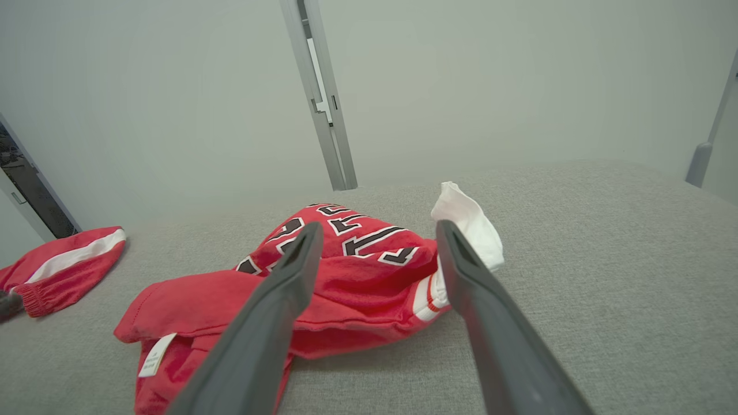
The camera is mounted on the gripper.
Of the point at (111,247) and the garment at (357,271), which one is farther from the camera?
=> the point at (111,247)
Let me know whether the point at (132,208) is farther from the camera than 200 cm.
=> no
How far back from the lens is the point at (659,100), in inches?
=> 25.8 in
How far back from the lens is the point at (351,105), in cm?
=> 72.5 cm
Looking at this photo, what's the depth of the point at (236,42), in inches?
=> 26.7 in
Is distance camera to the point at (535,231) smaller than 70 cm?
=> yes
